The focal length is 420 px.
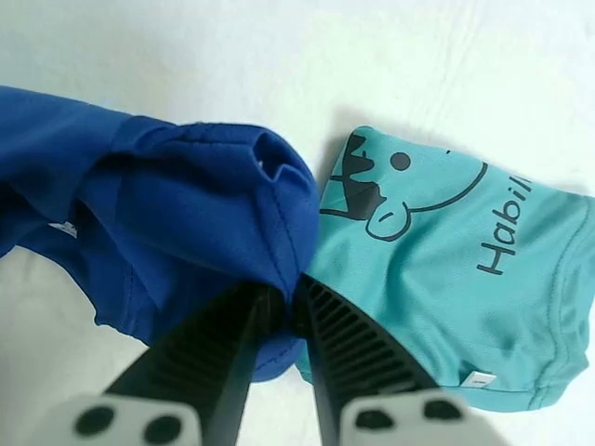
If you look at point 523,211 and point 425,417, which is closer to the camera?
point 425,417

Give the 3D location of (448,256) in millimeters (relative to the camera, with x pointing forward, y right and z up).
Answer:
(233, 78, -19)

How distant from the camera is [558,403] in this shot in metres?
0.279

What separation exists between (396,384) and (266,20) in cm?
21.5

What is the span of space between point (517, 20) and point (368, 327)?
23.6cm

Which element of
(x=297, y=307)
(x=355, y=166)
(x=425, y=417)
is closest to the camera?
(x=425, y=417)

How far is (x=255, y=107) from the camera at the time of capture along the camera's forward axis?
240mm

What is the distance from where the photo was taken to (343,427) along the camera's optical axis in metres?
0.072

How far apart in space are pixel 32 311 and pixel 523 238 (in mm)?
283

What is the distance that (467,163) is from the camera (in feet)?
0.766

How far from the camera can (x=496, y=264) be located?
0.236m

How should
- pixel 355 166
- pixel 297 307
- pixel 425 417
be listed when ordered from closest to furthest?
1. pixel 425 417
2. pixel 297 307
3. pixel 355 166

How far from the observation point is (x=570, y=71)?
0.849 feet

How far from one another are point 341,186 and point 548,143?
137 mm

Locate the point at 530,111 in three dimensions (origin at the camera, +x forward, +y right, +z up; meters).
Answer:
(0.258, 0.137, 0.069)

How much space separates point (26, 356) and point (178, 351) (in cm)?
20.1

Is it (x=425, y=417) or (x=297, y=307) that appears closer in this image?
(x=425, y=417)

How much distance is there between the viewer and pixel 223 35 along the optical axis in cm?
23.5

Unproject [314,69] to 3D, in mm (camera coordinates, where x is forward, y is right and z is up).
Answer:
(242, 4, 89)

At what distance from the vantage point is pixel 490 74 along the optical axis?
253 millimetres

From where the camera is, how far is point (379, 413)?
0.074 metres

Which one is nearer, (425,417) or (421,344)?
(425,417)

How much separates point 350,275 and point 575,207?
0.465 feet
